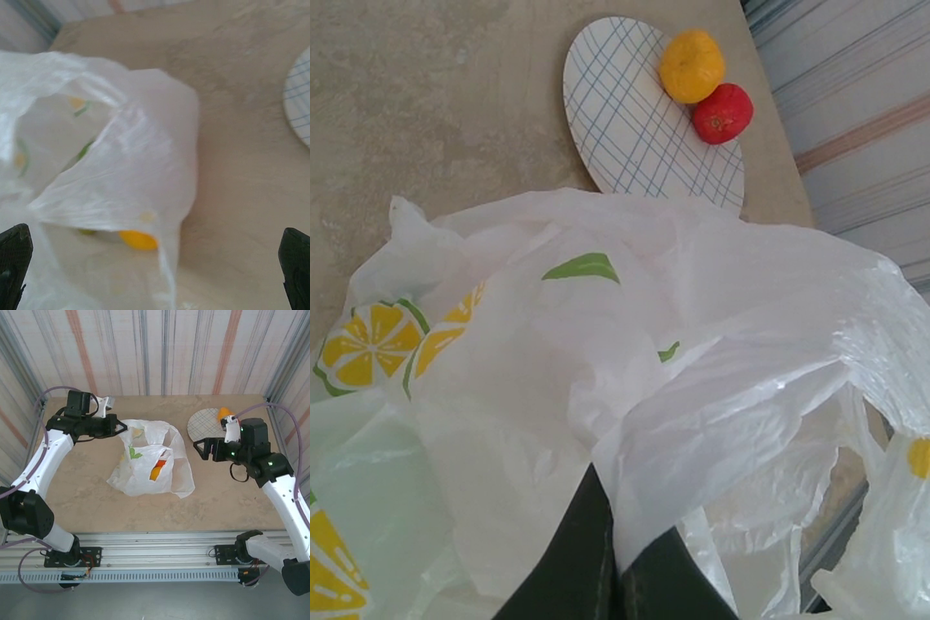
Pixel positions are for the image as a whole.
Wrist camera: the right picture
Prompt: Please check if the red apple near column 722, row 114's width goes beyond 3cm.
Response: Yes.

